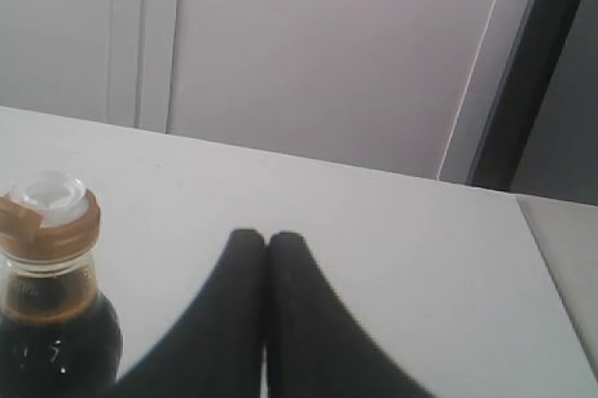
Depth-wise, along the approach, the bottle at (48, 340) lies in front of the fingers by 12 centimeters.
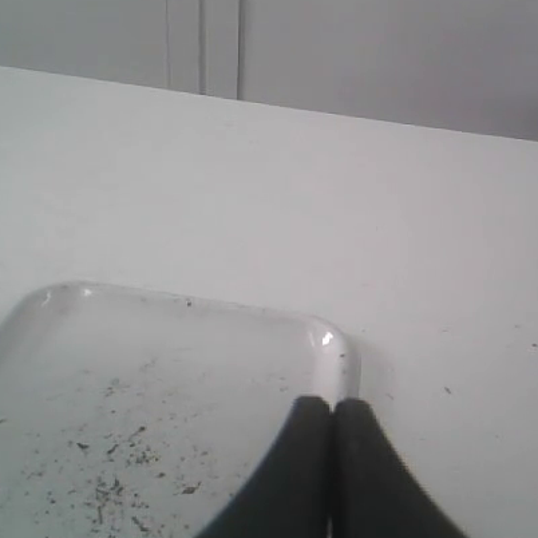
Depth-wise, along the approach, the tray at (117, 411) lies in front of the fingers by 19 centimeters.
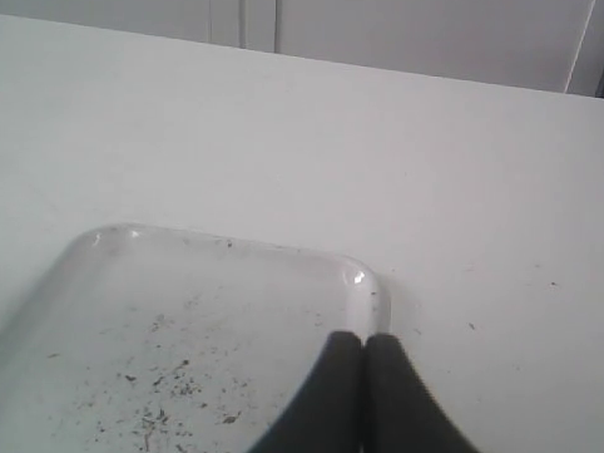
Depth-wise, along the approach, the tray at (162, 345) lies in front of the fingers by 19 centimeters.
